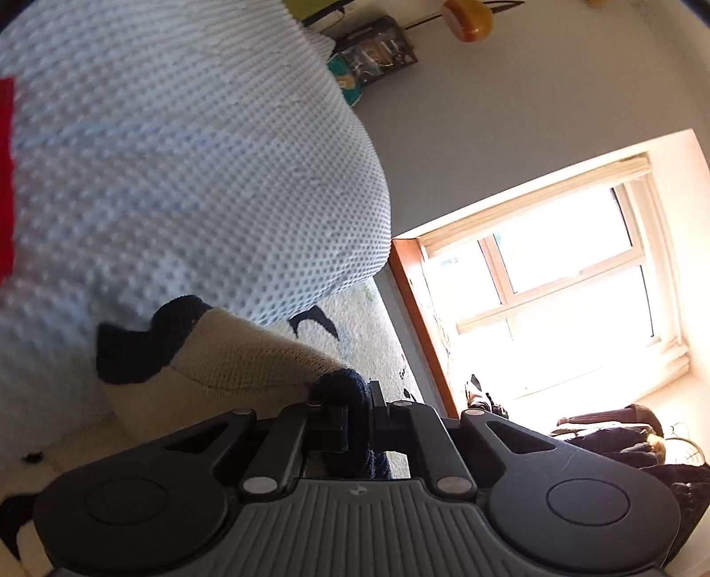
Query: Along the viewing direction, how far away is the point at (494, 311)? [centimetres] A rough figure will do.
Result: 228
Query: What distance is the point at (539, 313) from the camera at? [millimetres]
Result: 2188
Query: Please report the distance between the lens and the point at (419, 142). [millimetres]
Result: 1364
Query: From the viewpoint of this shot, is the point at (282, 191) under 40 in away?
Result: Yes
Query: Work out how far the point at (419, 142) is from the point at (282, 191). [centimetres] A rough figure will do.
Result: 108
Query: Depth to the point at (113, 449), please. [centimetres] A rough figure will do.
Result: 22
